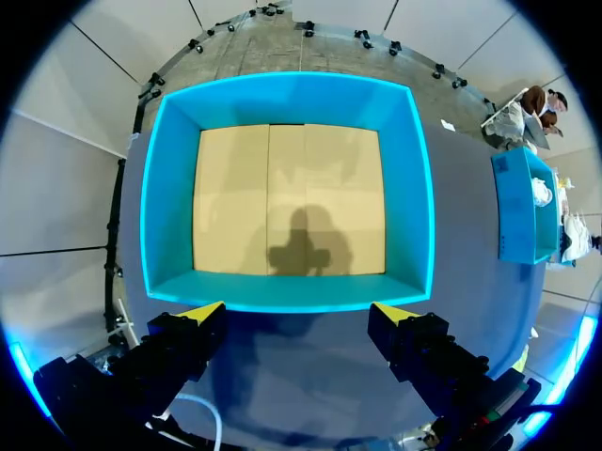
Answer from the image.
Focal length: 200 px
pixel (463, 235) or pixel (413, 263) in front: pixel (413, 263)
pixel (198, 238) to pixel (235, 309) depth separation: 134 mm
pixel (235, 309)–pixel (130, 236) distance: 356 mm
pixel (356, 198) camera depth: 339 mm
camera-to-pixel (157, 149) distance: 214 mm
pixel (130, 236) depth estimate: 338 mm
